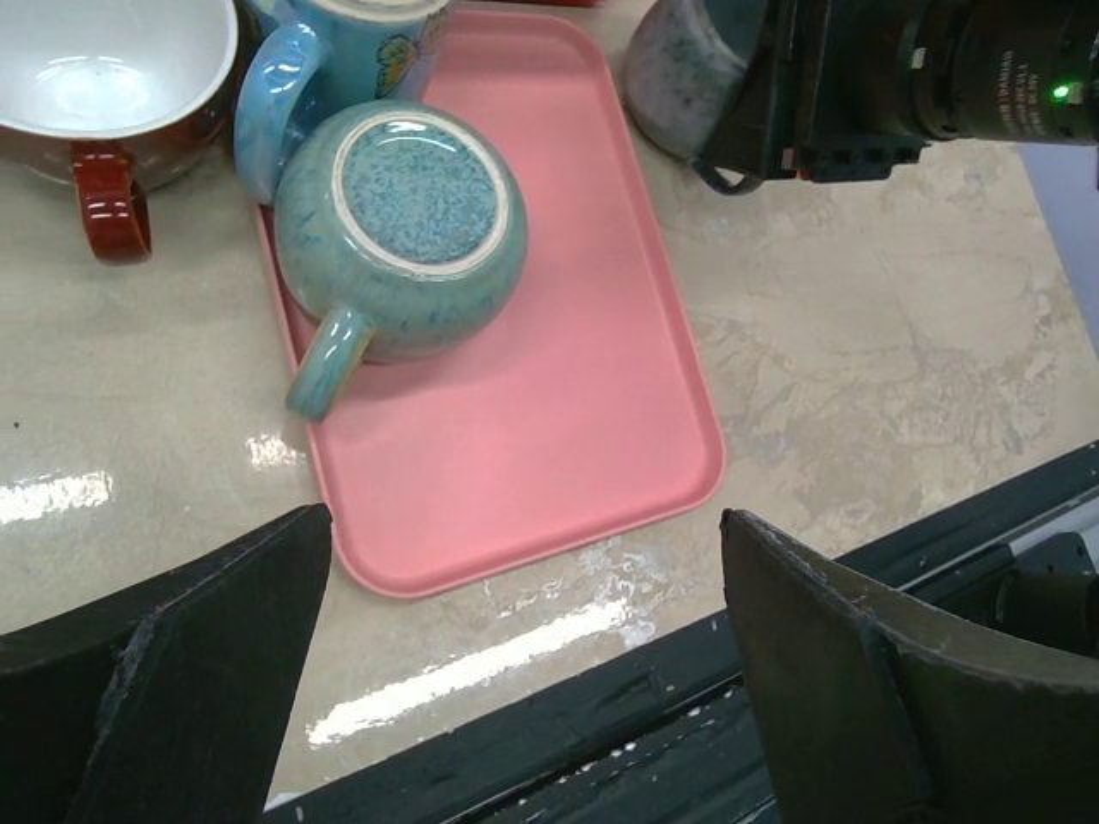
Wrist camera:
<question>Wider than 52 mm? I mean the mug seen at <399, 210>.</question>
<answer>Yes</answer>
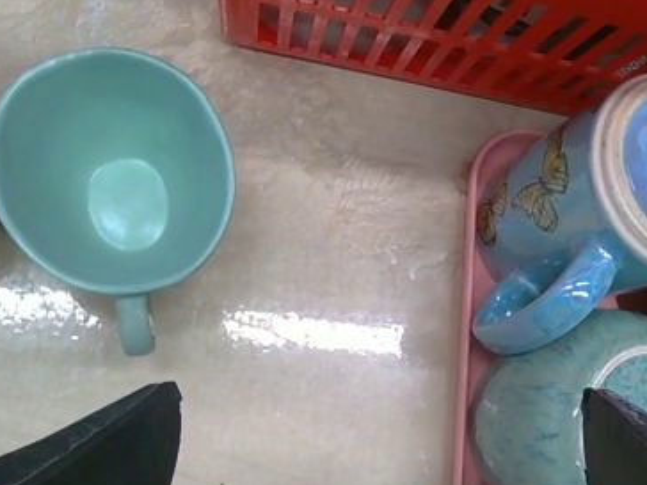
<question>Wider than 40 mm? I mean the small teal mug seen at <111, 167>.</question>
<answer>Yes</answer>
